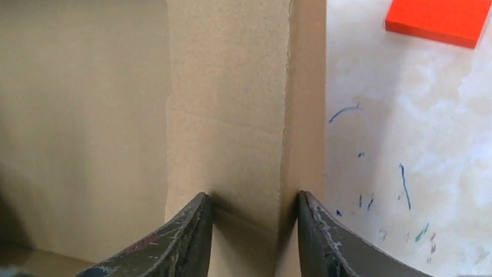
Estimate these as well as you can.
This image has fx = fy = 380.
1. With 14 centimetres more along my pointing direction, would I still be short of the plain brown corrugated cardboard box at pixel (131, 99)?
no
2. How far do I shift left or right to line up with the plain brown corrugated cardboard box at pixel (131, 99)?
left: 6.9 centimetres
